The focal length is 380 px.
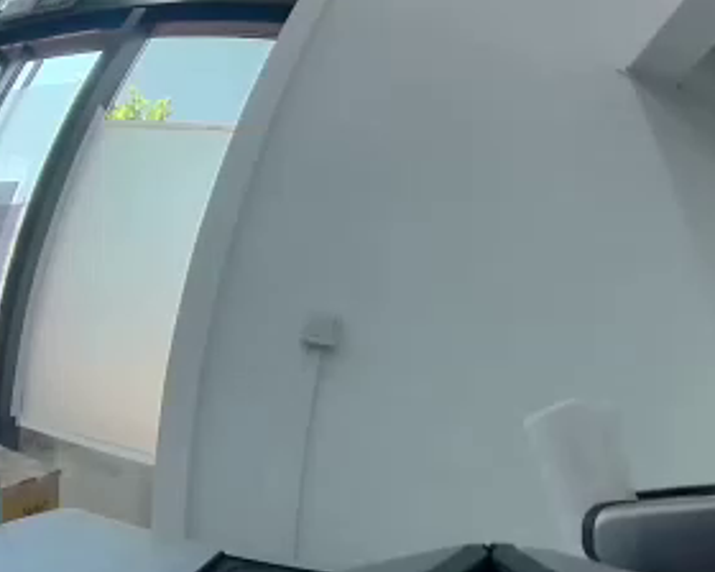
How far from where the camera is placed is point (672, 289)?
3.062 feet

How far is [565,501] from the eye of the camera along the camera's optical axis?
0.394 ft

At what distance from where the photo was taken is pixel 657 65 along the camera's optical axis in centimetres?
105.9

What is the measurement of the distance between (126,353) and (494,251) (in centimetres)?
135.3

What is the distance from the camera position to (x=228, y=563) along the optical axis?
0.534m

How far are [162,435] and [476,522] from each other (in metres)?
0.840

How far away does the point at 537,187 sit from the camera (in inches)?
41.40

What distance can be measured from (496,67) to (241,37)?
3.961 ft

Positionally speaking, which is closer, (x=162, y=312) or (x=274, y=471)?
(x=274, y=471)

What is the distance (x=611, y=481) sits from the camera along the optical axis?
11.6 centimetres

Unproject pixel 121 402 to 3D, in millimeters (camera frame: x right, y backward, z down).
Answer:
(-912, -1405, 395)

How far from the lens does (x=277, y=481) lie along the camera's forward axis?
2.987 ft

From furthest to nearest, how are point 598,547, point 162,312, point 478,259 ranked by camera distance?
point 162,312 → point 478,259 → point 598,547

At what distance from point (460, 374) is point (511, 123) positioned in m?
0.785

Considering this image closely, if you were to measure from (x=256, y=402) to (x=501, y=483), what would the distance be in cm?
66.1

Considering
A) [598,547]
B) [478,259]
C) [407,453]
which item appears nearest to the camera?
[598,547]

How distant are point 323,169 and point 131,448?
1.208 meters

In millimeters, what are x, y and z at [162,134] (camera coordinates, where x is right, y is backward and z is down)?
(-840, -1655, -648)

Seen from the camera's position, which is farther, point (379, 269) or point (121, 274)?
point (121, 274)

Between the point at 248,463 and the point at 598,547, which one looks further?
the point at 248,463

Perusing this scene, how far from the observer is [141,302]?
1473 millimetres

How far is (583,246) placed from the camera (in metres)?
0.992

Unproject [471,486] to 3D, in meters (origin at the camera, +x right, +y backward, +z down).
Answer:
(0.267, -0.854, 0.504)
